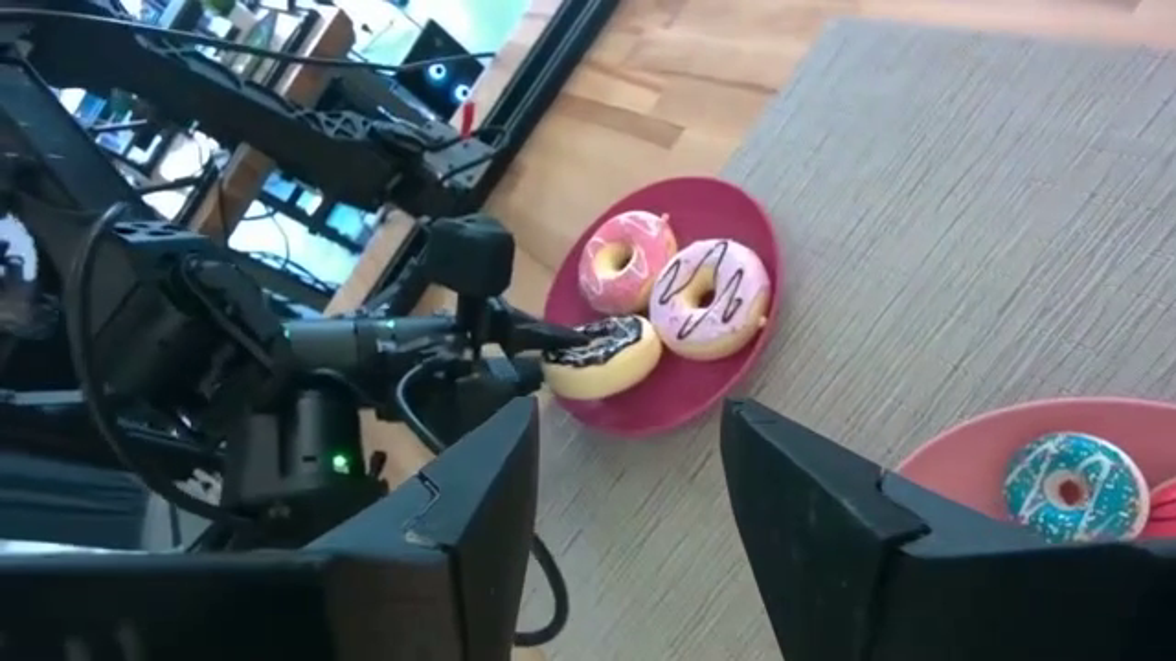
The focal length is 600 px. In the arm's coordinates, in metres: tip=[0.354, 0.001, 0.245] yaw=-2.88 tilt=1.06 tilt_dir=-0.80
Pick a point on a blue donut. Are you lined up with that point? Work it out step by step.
Blue donut: pixel (1066, 487)
Spot straight below the gripper: (964, 566)
Gap right in the picture ≈ 0.049 m
Gap up in the picture ≈ 0.023 m
Picture right, in the arm's axes = (cos(yaw), sin(yaw)) = (cos(-2.88), sin(-2.88)) = (-0.966, -0.259)
Picture up, in the arm's axes = (-sin(yaw), cos(yaw)) = (0.259, -0.966)
Move = gap right × picture right + gap up × picture up = 0.049 × (-0.966, -0.259) + 0.023 × (0.259, -0.966) = (-0.041, -0.035) m
Target = tip + move = (0.354, 0.001) + (-0.041, -0.035) = (0.313, -0.034) m
Length of the move = √((-0.041)² + (-0.035)²) = 0.054 m
Lined up (within 0.02 m)? 0.054 ≥ 0.02, so no
